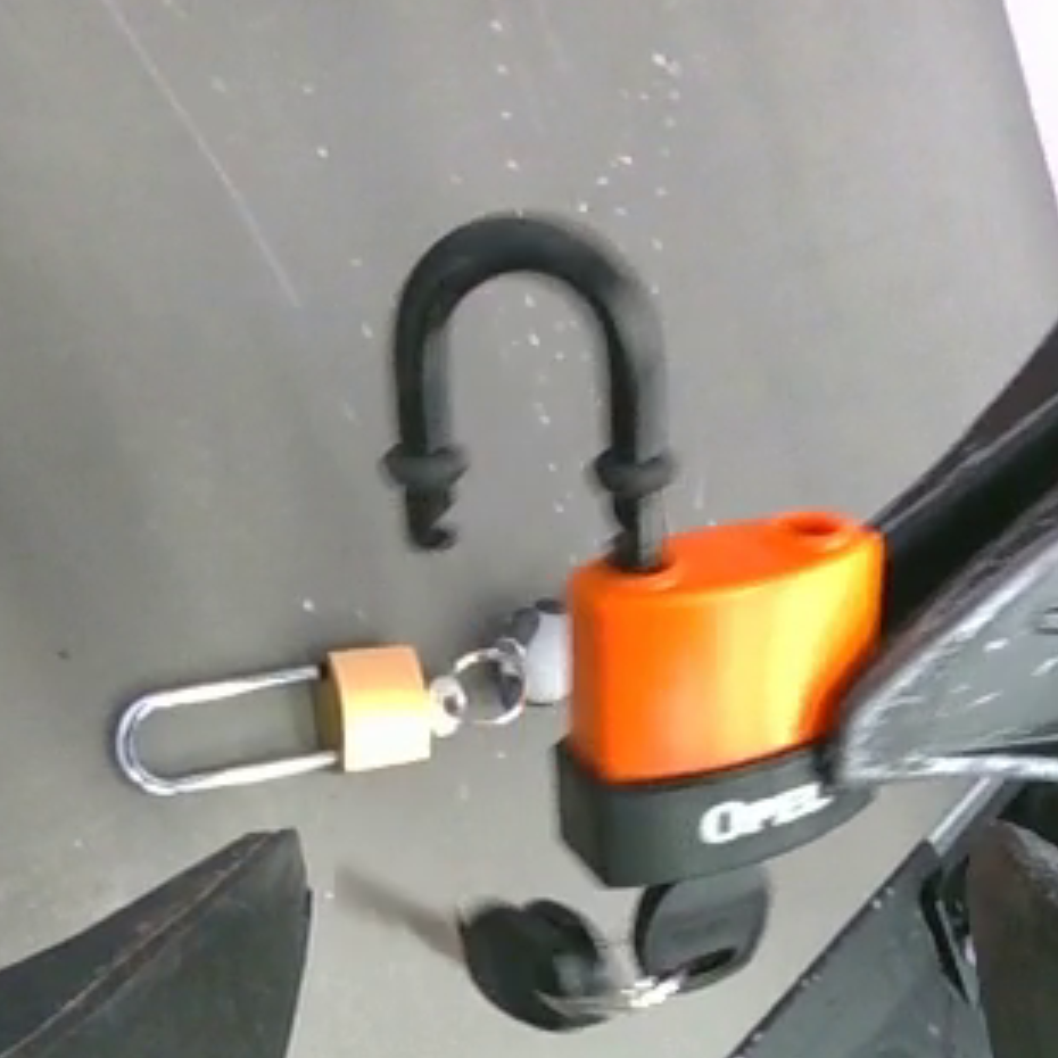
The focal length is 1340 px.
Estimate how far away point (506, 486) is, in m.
0.39
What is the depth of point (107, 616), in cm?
29.4
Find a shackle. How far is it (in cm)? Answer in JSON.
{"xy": [513, 244], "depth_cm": 15.0}
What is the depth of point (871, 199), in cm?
57.2
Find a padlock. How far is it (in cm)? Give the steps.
Pixel: (377, 721)
Endpoints: (115, 741), (430, 700)
Span in the image = √((430 − 115)² + (741 − 700)²) = 318 px
Physical span ≈ 7.9 cm
Distance = focal length × physical span ÷ span in the image = 1340 × 7.9 ÷ 318 = 33.3 cm
